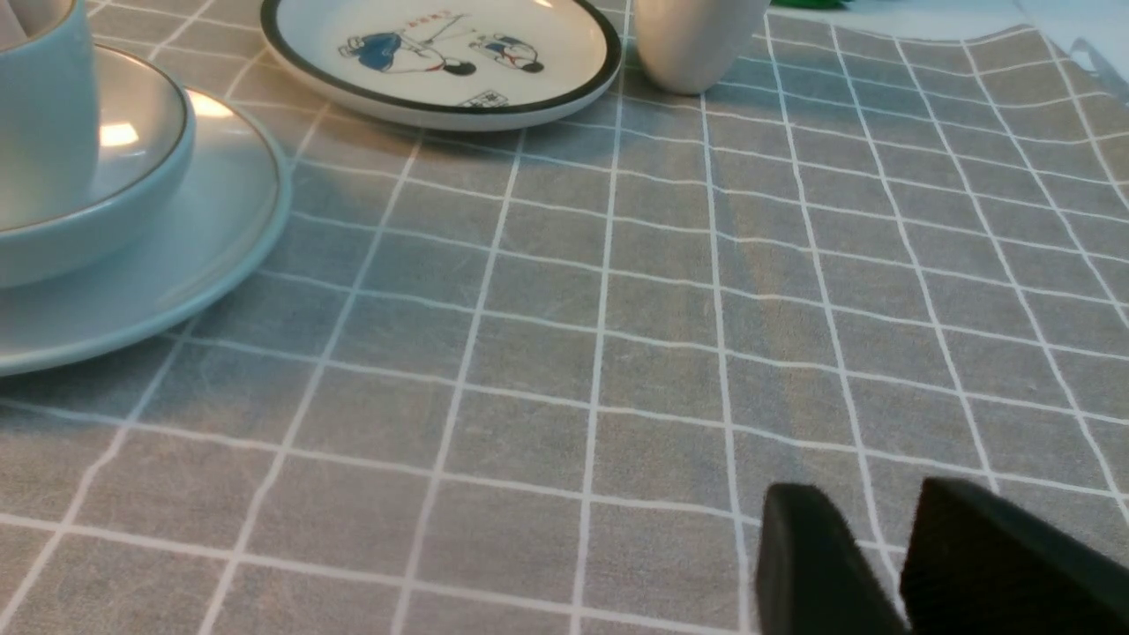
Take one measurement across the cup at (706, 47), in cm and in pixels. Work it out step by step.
True size ≈ 6.0 cm
Edges: (638, 47), (745, 47)
Size in the image = 745 − 638 = 107 px
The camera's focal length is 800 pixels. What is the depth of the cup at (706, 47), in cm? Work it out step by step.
Depth = focal length × true size ÷ size in the image = 800 × 6.0 ÷ 107 = 44.9 cm
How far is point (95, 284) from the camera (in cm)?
28.4
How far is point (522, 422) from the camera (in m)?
0.280
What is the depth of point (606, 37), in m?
0.456
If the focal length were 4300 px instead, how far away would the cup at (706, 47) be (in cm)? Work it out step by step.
Depth = focal length × true size ÷ size in the image = 4300 × 6.0 ÷ 107 = 241.1 cm
